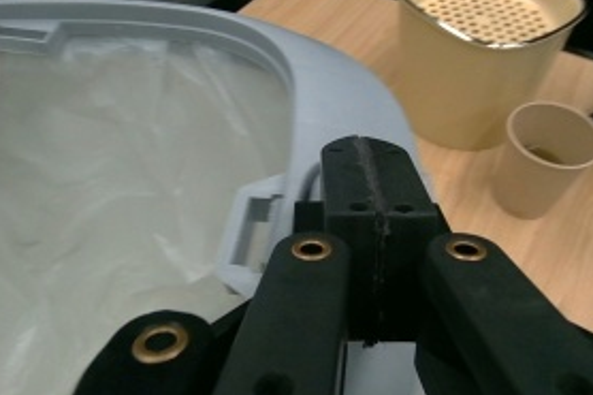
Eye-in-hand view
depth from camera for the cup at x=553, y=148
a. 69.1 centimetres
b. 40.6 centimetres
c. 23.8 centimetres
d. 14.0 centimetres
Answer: b
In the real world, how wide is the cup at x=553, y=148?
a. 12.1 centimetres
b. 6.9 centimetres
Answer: b
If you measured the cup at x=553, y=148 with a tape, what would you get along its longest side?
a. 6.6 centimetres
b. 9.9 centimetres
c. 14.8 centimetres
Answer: b
